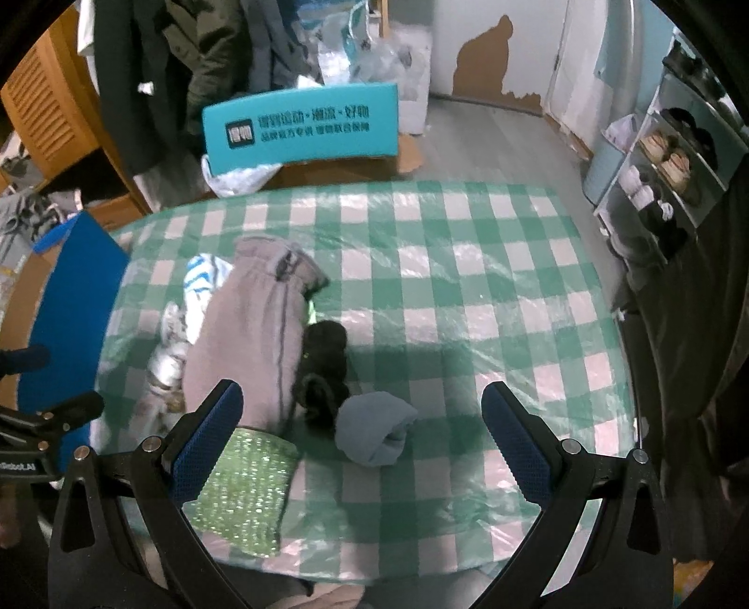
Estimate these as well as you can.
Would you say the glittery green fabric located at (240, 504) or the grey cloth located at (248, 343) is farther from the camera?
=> The grey cloth.
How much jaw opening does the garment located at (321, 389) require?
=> About 3.8 centimetres.
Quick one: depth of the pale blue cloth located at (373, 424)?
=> About 18.0 centimetres.
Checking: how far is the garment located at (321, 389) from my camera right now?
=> About 20.0 centimetres.
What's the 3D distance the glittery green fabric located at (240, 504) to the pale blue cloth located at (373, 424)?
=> About 12.2 centimetres.
